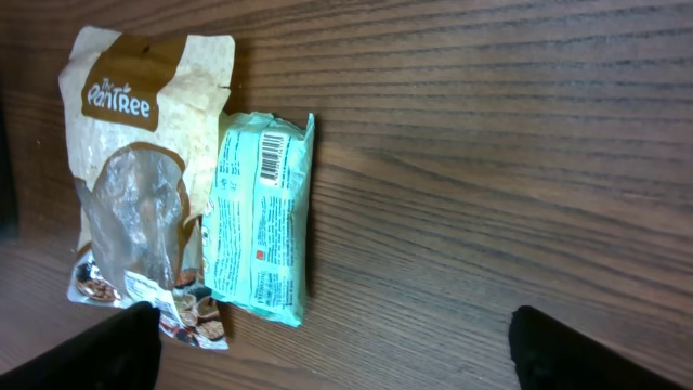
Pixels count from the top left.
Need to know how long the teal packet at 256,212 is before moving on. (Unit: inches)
4.8 in
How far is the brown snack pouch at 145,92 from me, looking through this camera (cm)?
20.7 cm
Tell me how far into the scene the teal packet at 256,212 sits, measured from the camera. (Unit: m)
0.205 m
